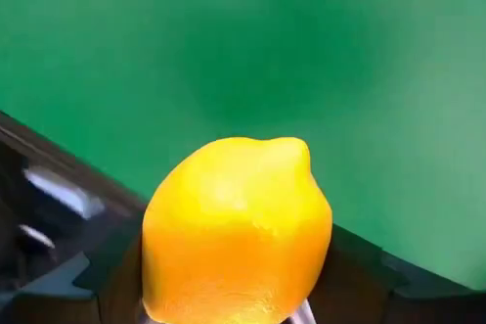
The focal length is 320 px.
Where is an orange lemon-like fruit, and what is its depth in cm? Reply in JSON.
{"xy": [236, 226], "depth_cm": 7.2}
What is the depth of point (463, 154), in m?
0.143
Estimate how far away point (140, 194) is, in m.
0.193
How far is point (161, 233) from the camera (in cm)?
7.9
